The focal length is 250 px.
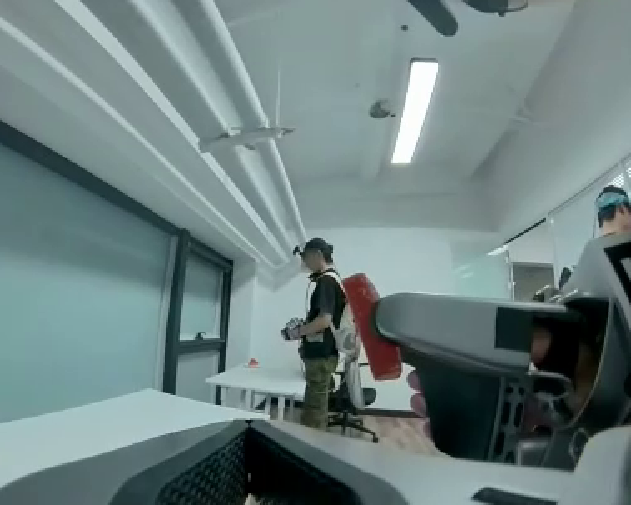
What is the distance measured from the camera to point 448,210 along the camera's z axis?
368.4 cm

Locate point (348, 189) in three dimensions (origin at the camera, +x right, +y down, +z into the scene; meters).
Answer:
(0.511, -0.955, 3.930)

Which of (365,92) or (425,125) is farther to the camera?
(425,125)

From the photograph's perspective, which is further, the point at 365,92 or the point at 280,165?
the point at 365,92

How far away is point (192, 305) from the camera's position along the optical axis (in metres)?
1.90

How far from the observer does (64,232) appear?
794 millimetres

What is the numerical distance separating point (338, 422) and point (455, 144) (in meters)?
3.66

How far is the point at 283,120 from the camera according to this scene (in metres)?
2.74

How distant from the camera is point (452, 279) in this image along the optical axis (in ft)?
11.04

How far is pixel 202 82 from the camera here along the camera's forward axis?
888 mm

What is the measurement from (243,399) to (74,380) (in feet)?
5.82

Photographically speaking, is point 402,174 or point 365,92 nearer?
point 365,92

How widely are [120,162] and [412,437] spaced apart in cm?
339.2

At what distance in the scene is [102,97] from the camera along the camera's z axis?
2.411 ft

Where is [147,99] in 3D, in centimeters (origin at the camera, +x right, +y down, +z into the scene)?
(-65.3, -68.7, 85.7)

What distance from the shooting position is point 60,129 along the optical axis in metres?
0.61

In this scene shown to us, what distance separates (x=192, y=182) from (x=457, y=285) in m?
3.37

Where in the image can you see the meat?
[378, 354]
